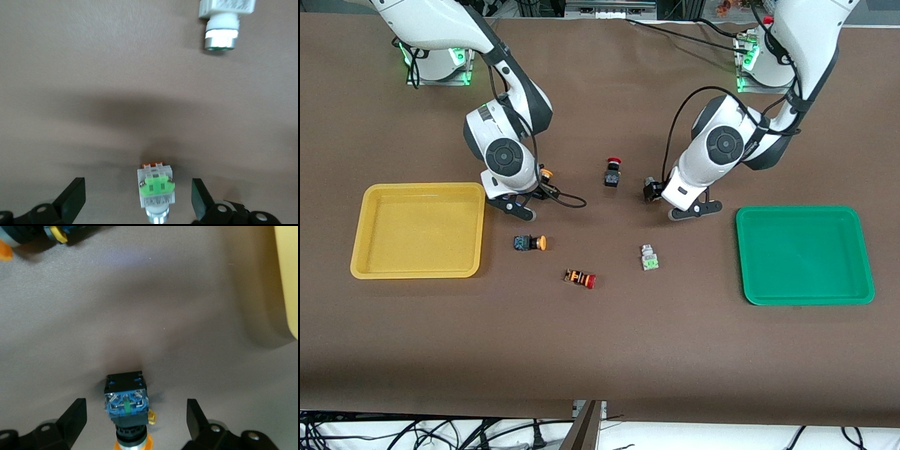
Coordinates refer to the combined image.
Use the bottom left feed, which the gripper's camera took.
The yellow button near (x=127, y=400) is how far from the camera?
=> approximately 5.4 inches
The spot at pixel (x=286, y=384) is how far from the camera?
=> approximately 7.4 inches
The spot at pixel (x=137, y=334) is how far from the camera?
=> approximately 6.1 inches
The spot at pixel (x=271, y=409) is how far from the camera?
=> approximately 7.8 inches
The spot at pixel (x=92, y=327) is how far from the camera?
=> approximately 5.8 inches
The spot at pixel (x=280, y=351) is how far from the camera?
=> approximately 6.8 inches
